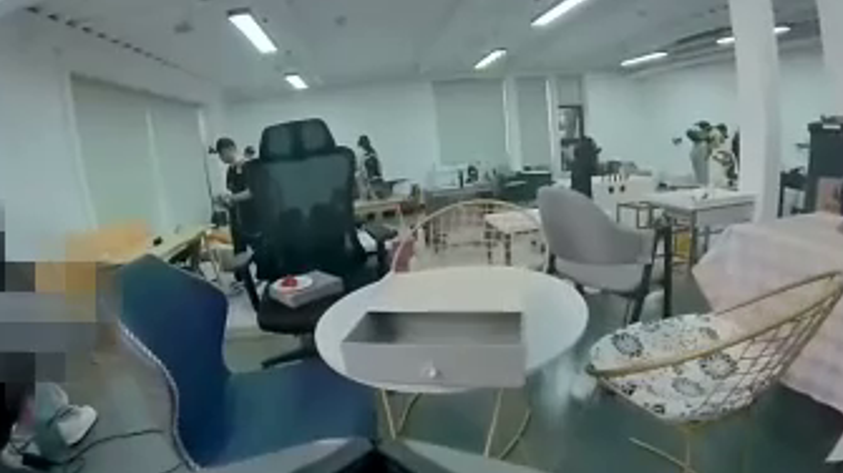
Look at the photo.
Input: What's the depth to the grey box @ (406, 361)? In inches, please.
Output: 18.4 in
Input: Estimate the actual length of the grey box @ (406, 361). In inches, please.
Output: 9.1 in
